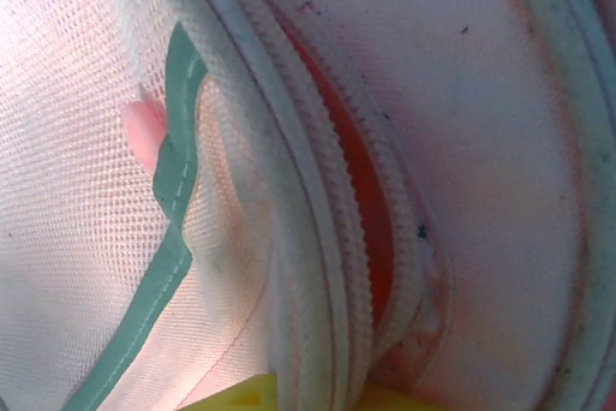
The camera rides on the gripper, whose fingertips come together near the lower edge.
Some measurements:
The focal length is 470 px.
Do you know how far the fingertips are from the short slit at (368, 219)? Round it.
4 centimetres
